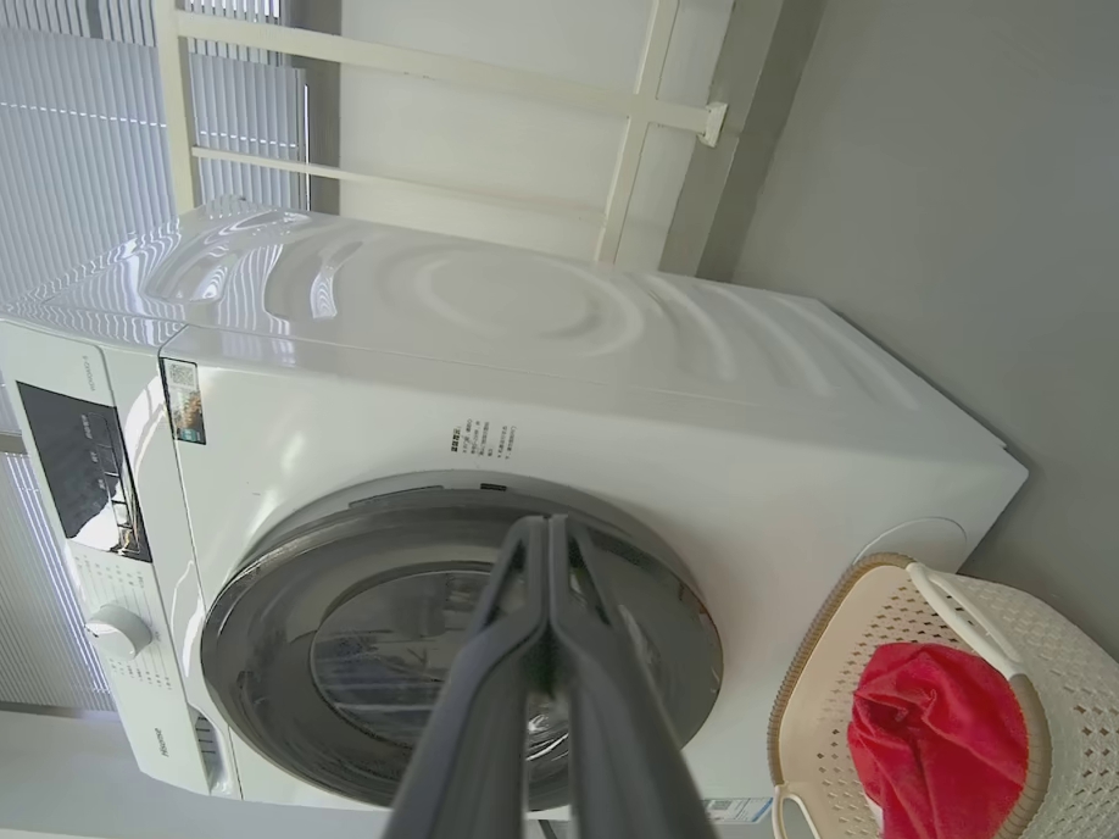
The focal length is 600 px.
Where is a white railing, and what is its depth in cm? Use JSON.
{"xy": [547, 93], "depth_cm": 99.4}
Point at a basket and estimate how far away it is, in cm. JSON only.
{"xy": [900, 601], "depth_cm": 49.0}
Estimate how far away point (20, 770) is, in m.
1.729
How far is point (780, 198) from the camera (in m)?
0.947
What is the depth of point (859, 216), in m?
0.750
